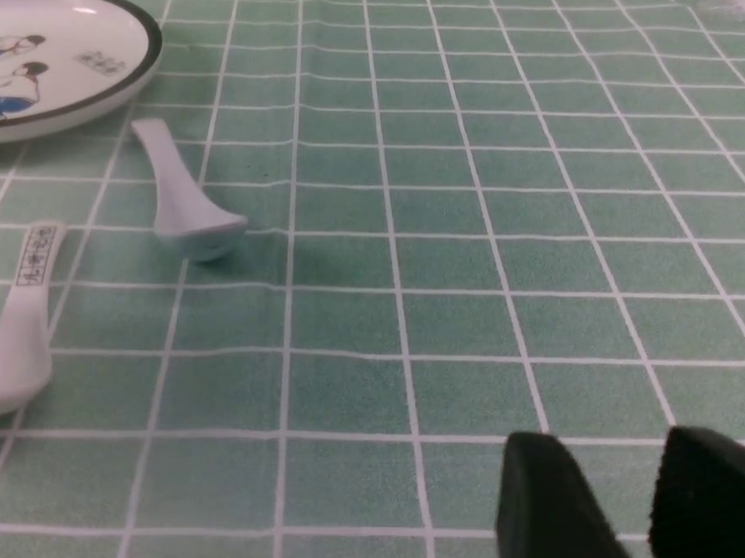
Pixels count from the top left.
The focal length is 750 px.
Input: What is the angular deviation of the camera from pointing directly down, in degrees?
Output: 48 degrees
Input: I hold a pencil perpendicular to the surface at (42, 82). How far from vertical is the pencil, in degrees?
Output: 1 degree
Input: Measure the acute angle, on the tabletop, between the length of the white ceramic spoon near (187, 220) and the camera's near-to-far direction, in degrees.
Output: 36 degrees
